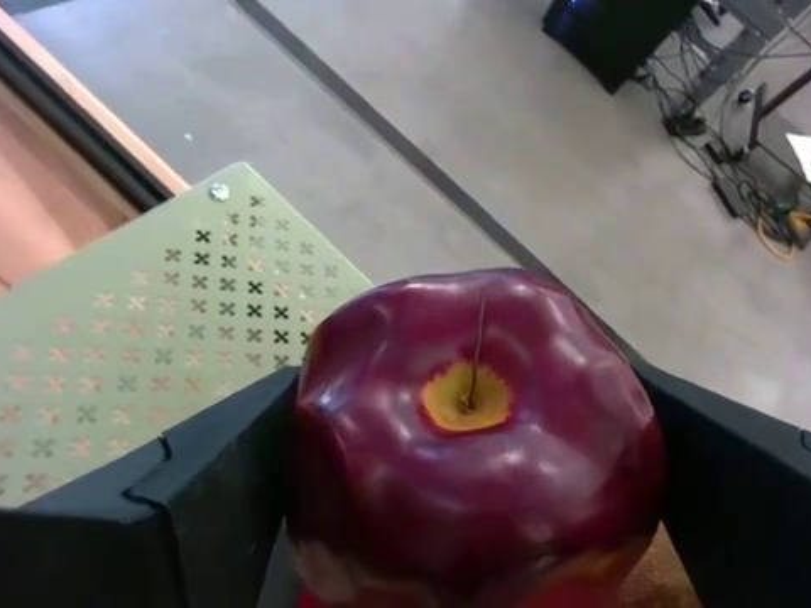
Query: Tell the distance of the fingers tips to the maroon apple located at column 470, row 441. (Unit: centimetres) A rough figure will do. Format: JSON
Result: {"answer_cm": 3}
